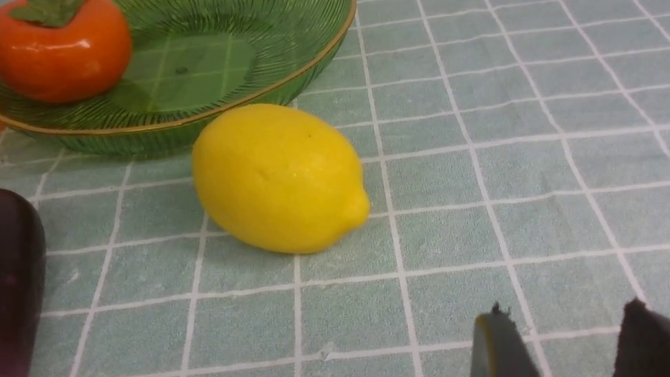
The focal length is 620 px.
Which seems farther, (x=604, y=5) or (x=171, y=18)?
(x=171, y=18)

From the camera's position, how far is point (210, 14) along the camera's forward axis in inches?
19.56

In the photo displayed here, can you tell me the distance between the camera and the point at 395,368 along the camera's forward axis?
0.251 m

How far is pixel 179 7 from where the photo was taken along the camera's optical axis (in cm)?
49.7

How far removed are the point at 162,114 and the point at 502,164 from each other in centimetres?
21.8

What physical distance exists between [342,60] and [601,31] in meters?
0.169

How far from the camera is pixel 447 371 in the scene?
0.248 metres

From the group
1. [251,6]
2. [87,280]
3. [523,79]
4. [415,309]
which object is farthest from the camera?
[251,6]

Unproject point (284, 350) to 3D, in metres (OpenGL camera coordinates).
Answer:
(-0.022, -0.069, -0.263)

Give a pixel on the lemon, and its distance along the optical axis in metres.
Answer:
(278, 177), 0.262 metres

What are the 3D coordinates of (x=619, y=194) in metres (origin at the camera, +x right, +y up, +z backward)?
(0.138, -0.003, -0.307)

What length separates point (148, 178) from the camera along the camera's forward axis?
36.0cm

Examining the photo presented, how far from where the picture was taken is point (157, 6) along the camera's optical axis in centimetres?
49.3

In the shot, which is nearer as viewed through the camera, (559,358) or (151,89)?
(559,358)

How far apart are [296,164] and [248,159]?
2.1 centimetres

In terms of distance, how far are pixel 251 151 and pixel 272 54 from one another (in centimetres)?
19.7

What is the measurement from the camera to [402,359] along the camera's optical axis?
0.254 m

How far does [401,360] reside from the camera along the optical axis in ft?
0.830
